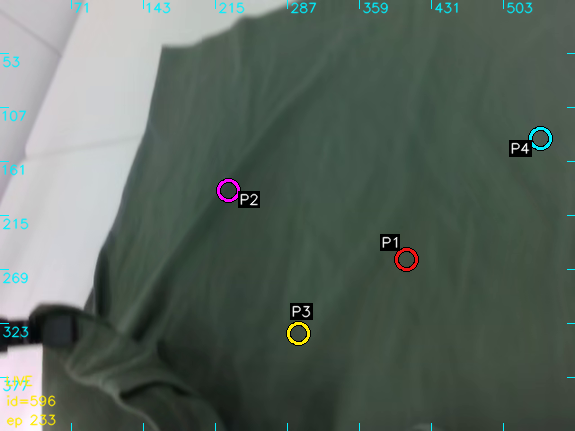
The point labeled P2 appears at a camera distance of 50 centimeters.
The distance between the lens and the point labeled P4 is 34 centimeters.
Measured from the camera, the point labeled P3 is 39 centimeters away.
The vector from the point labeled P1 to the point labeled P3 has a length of 9 centimeters.
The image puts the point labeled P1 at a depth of 36 centimeters.
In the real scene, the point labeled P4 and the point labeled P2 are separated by 27 centimeters, point to point.
